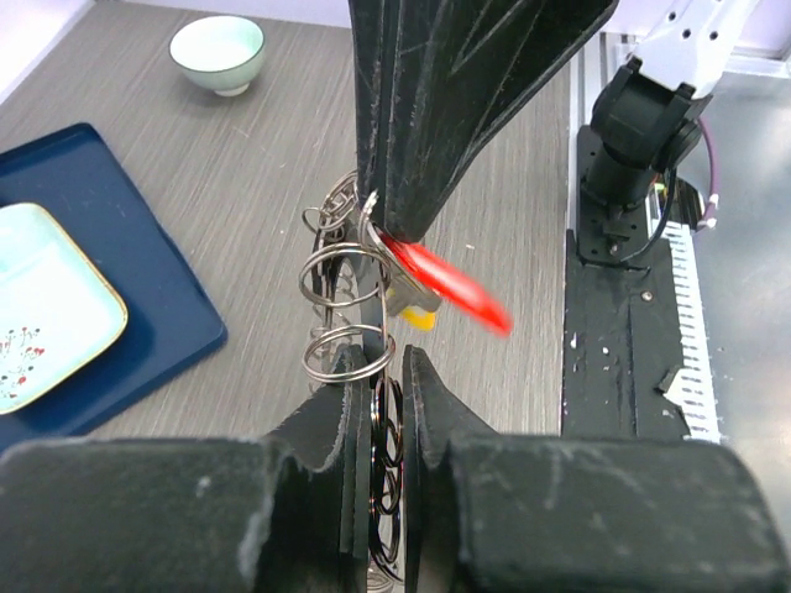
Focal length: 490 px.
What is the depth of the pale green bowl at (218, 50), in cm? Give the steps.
Physical span ≈ 10.6 cm
Edges: (171, 56), (262, 56)
Span in pixels = 262 − 171 = 91 px
Distance from the camera = focal length × physical span ÷ span in pixels = 490 × 10.6 ÷ 91 = 57.1 cm
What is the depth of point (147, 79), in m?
0.62
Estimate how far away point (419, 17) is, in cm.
8.4
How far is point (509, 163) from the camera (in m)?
0.55
